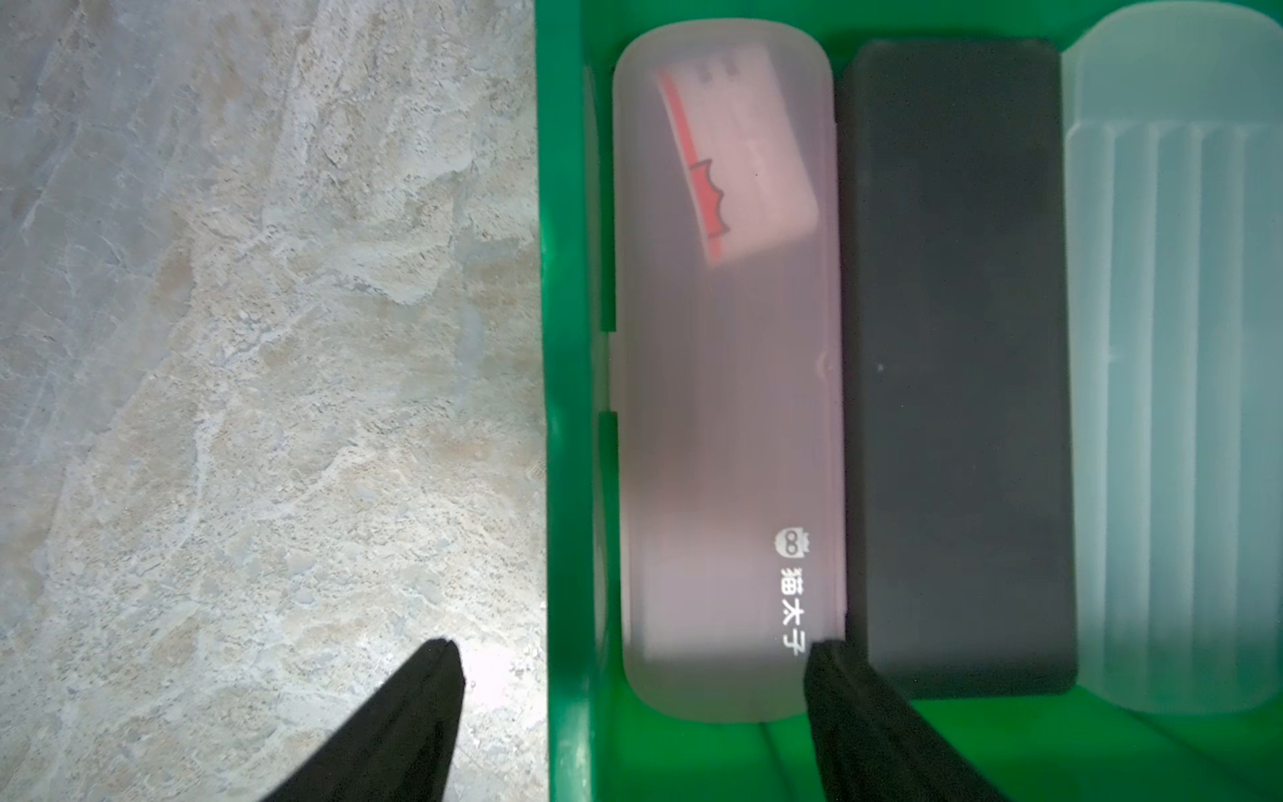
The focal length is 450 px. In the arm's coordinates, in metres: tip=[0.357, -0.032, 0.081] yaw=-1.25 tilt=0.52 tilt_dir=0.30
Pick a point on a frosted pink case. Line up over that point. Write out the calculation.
Frosted pink case: pixel (724, 343)
Where the gripper would land: (634, 583)
Offset right in the image ~ 0.030 m
Offset up in the image ~ 0.070 m
Image right, in the arm's axes = (cos(yaw), sin(yaw)) = (cos(-1.25), sin(-1.25)) = (0.315, -0.949)
Image up, in the arm's axes = (-sin(yaw), cos(yaw)) = (0.949, 0.315)
Move = offset right * image right + offset up * image up = 0.030 * (0.315, -0.949) + 0.070 * (0.949, 0.315) = (0.076, -0.006) m
Goal = tip + move = (0.357, -0.032) + (0.076, -0.006) = (0.433, -0.038) m
Distance to move = sqrt(0.076**2 + (-0.006)**2) = 0.076 m
Lined up before moving (within 0.02 m)? 0.076 >= 0.02, so no
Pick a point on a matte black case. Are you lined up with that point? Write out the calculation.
Matte black case: pixel (955, 338)
Where the gripper would land: (634, 583)
Offset right in the image ~ 0.101 m
Offset up in the image ~ 0.071 m
Image right, in the arm's axes = (cos(yaw), sin(yaw)) = (cos(-1.25), sin(-1.25)) = (0.315, -0.949)
Image up, in the arm's axes = (-sin(yaw), cos(yaw)) = (0.949, 0.315)
Move = offset right * image right + offset up * image up = 0.101 * (0.315, -0.949) + 0.071 * (0.949, 0.315) = (0.099, -0.073) m
Goal = tip + move = (0.357, -0.032) + (0.099, -0.073) = (0.456, -0.105) m
Distance to move = sqrt(0.099**2 + (-0.073)**2) = 0.123 m
Lined up (within 0.02 m)? 0.123 >= 0.02, so no
